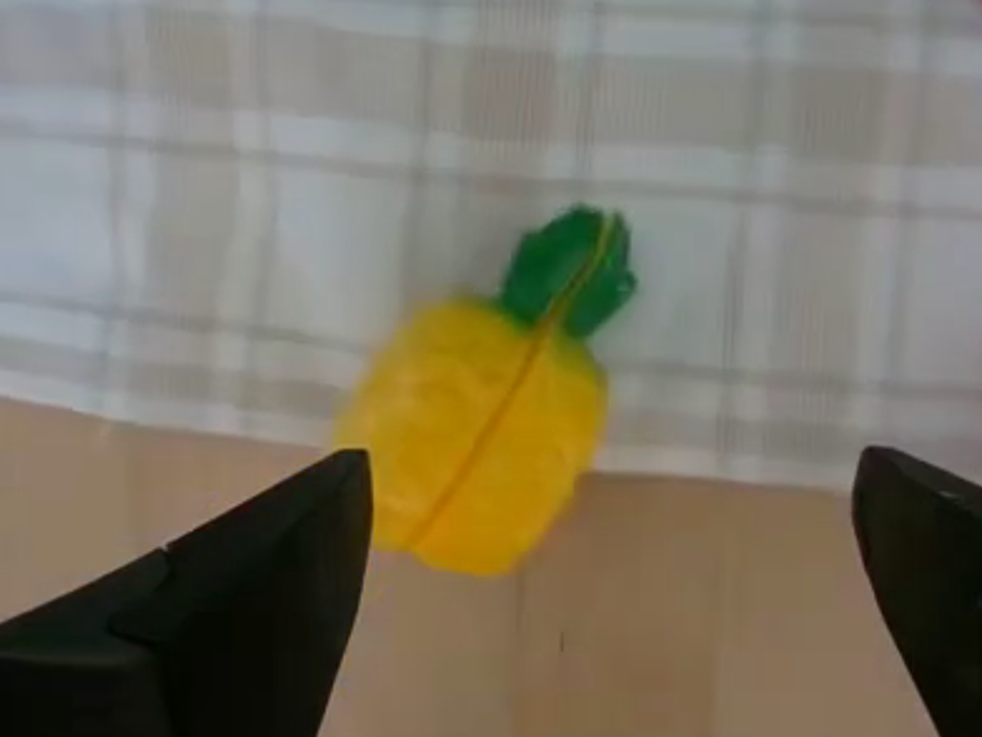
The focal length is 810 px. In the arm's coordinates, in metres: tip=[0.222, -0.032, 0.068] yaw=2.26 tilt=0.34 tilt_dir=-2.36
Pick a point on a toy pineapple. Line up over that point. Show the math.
Toy pineapple: at (477, 407)
Where the gripper would land: (584, 454)
Error right in the image ≈ -0.019 m
Error up in the image ≈ 0.008 m
Image right, in the arm's axes = (cos(yaw), sin(yaw)) = (cos(2.26), sin(2.26)) = (-0.636, 0.772)
Image up, in the arm's axes = (-sin(yaw), cos(yaw)) = (-0.772, -0.636)
Move = error right * image right + error up * image up = -0.019 * (-0.636, 0.772) + 0.008 * (-0.772, -0.636) = (0.006, -0.020) m
Goal = tip + move = (0.222, -0.032) + (0.006, -0.020) = (0.228, -0.052) m
Distance to move = sqrt(0.006^2 + (-0.020)^2) = 0.021 m
Lined up to begin with (within 0.02 m)? 0.021 >= 0.02, so no
